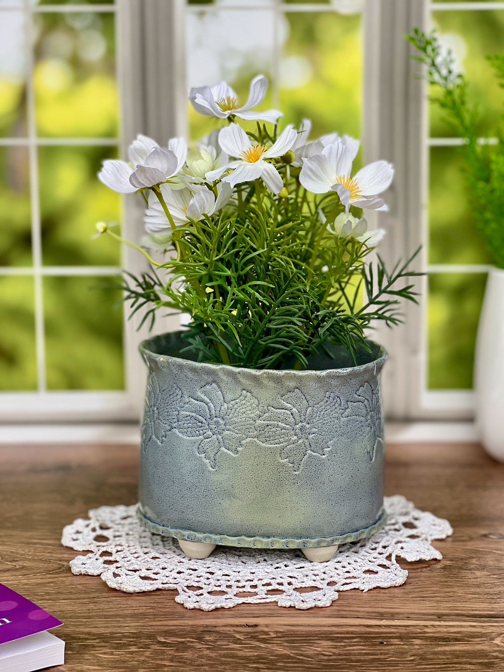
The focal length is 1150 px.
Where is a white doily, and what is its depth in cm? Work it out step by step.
Position in the image: (249, 565)
Opposite edges: (72, 562), (440, 557)
Apparent span = √((440 − 72)² + (562 − 557)²) = 368 px
Actual span ≈ 23.4 cm
Distance = focal length × actual span ÷ apparent span = 1150 × 23.4 ÷ 368 = 73.1 cm
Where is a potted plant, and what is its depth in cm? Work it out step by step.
Position in the image: (259, 334)
Opposite edges: (253, 82), (273, 545)
Apparent span = √((273 − 253)² + (545 − 82)²) = 463 px
Actual span ≈ 28.8 cm
Distance = focal length × actual span ÷ apparent span = 1150 × 28.8 ÷ 463 = 71.5 cm
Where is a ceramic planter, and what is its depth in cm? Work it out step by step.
Position in the image: (261, 451)
Opposite edges: (142, 445), (382, 460)
Apparent span = √((382 − 142)² + (460 − 445)²) = 240 px
Actual span ≈ 14.8 cm
Distance = focal length × actual span ÷ apparent span = 1150 × 14.8 ÷ 240 = 70.9 cm
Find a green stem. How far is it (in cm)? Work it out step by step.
Position in the image: (175, 240)
Opposite edges: (155, 187), (201, 297)
Apparent span = √((201 − 155)² + (297 − 187)²) = 119 px
Actual span ≈ 7.6 cm
Distance = focal length × actual span ÷ apparent span = 1150 × 7.6 ÷ 119 = 73.4 cm
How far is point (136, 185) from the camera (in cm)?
69.1
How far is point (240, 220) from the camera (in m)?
0.733
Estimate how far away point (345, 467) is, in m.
0.709
